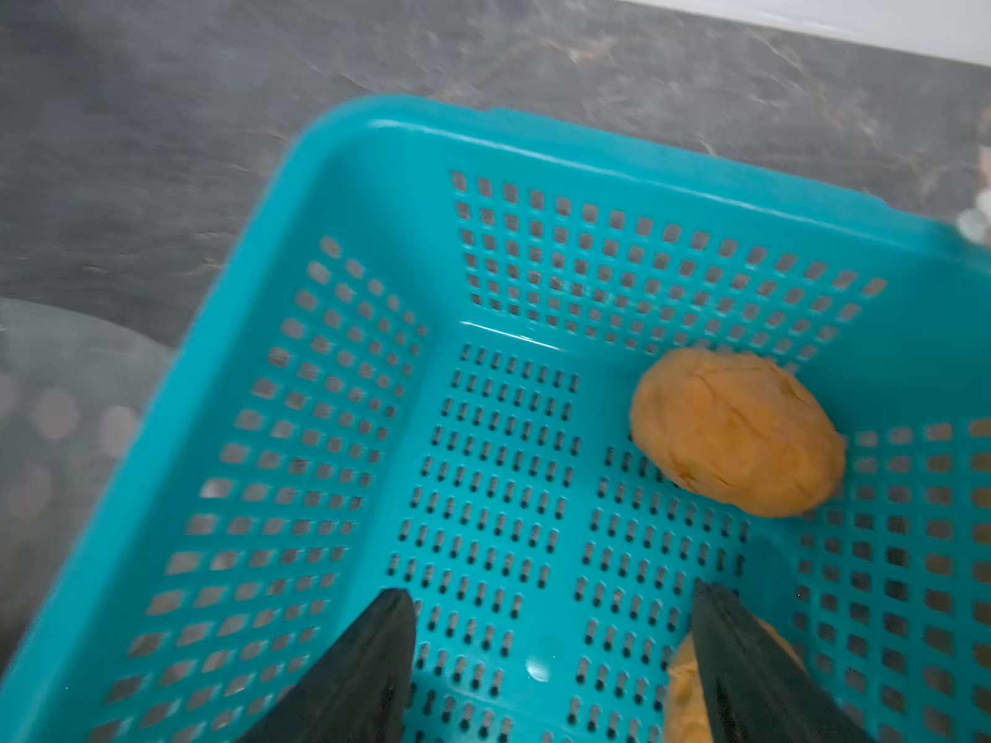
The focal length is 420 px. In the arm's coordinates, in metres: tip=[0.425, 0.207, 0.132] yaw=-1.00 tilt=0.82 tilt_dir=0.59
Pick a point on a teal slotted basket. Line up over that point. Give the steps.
Teal slotted basket: at (357, 386)
Where the gripper would land: (560, 568)
Gap right in the image ≈ -0.089 m
Gap up in the image ≈ 0.070 m
Image right, in the arm's axes = (cos(yaw), sin(yaw)) = (cos(-1.00), sin(-1.00)) = (0.540, -0.841)
Image up, in the arm's axes = (-sin(yaw), cos(yaw)) = (0.841, 0.540)
Move = gap right · image right + gap up · image up = -0.089 · (0.540, -0.841) + 0.070 · (0.841, 0.540) = (0.011, 0.113) m
Goal = tip + move = (0.425, 0.207) + (0.011, 0.113) = (0.436, 0.320) m
Distance to move = √(0.011² + 0.113²) = 0.114 m
Lined up to begin with (within 0.02 m)? 0.114 ≥ 0.02, so no
